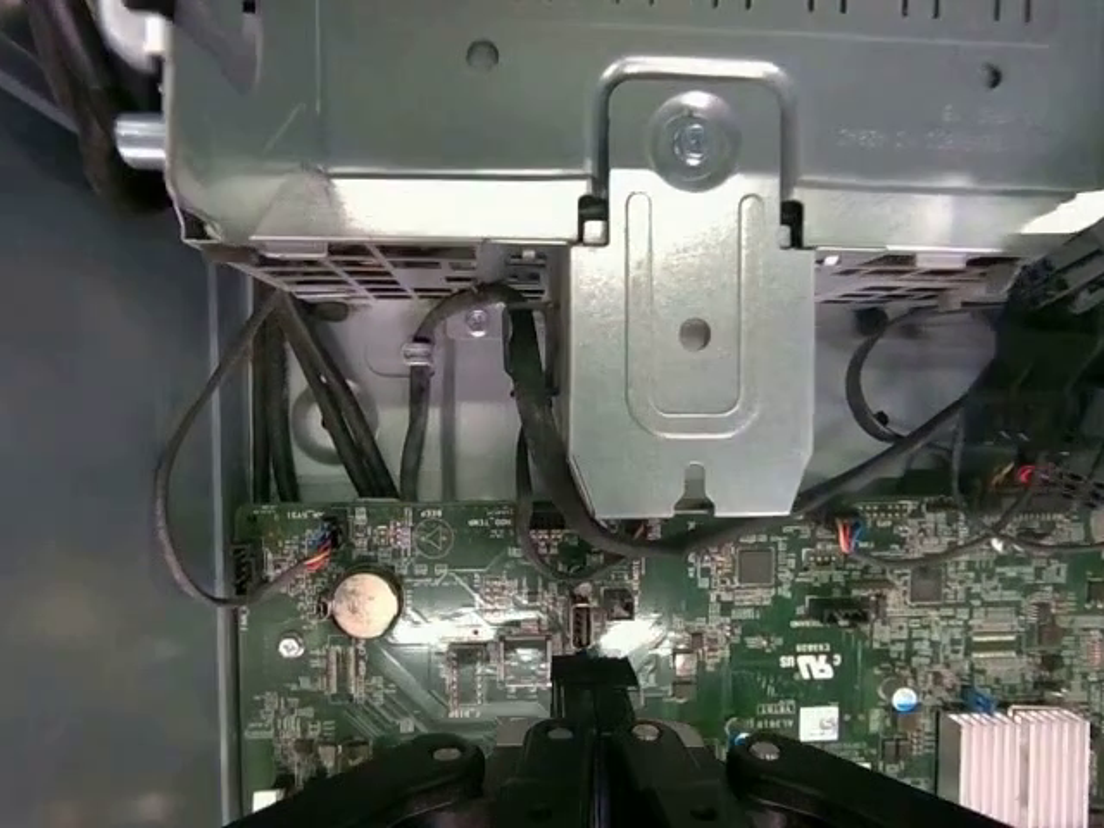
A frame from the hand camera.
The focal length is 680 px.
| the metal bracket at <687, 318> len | 8.6 centimetres |
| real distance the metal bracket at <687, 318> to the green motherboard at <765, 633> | 13.6 centimetres |
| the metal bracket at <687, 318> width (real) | 4.9 centimetres |
